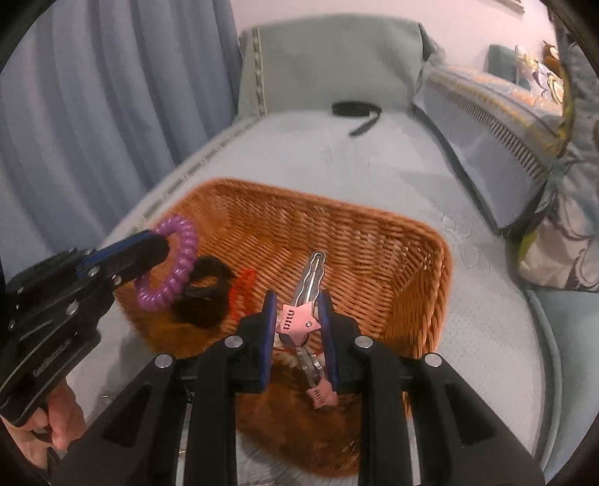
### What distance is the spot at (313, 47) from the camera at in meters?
0.669 metres

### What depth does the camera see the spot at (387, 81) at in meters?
0.677 metres

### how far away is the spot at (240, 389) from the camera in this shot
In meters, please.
0.064 metres

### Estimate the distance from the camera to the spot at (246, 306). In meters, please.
0.198 metres

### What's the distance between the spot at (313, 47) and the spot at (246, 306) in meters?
0.963 metres

